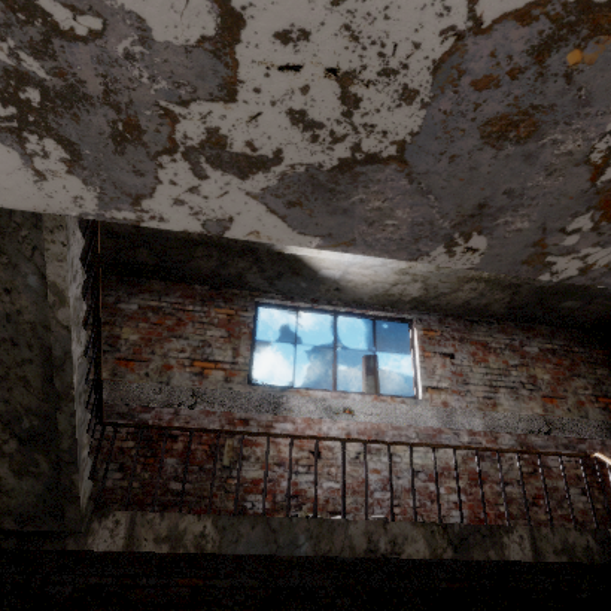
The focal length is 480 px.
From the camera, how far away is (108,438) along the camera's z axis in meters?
6.10

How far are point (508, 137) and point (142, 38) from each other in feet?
5.44

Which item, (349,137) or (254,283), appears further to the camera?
(254,283)

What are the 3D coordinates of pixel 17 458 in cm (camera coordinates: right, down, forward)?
(-221, 118, 377)

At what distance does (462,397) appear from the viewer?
720cm

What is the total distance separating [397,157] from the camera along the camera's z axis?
2.36 metres

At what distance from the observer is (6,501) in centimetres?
395

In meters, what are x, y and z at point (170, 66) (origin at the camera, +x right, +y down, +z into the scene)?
(-0.55, -0.99, 1.98)

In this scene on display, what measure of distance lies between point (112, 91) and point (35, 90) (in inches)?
13.3

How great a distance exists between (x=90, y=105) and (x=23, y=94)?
28 centimetres

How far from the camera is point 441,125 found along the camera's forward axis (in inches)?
85.9

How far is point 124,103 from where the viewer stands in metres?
2.16

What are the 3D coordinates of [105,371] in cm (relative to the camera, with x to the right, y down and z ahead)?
(-267, 89, 649)

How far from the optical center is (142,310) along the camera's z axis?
6.98 m

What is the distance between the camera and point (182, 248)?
6.47m

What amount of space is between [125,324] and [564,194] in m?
5.90

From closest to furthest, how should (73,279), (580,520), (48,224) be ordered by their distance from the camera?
(48,224), (73,279), (580,520)

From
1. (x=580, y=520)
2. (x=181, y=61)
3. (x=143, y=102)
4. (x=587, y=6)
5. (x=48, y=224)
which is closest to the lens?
(x=587, y=6)

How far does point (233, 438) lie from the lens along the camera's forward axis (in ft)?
20.9

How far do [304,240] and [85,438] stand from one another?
242 cm

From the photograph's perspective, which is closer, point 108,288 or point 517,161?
point 517,161

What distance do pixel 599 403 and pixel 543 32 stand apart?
7.44m

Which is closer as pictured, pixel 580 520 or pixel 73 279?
pixel 73 279
